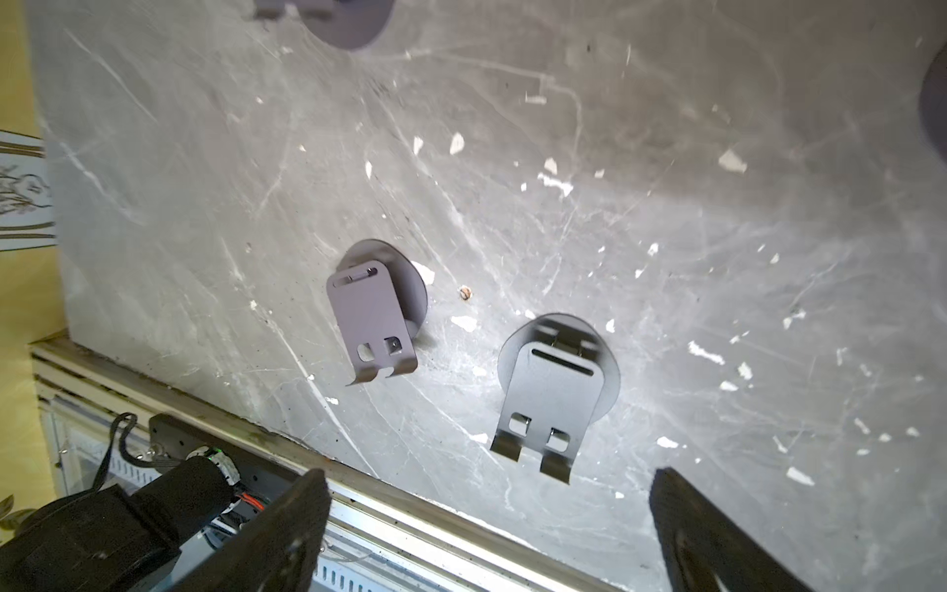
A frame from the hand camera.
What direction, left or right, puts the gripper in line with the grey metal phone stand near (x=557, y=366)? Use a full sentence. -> From the hand's current position, the grey metal phone stand near (x=557, y=366) is to the right.
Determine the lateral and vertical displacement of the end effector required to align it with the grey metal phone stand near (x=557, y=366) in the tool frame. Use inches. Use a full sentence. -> The in-plane displacement from the gripper axis to the grey metal phone stand near (x=557, y=366) amounts to 1.9 in to the right and 1.9 in down.
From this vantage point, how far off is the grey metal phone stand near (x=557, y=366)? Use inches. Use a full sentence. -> The grey metal phone stand near (x=557, y=366) has a depth from the camera of 8.7 in.
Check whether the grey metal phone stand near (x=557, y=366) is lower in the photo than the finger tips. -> No.
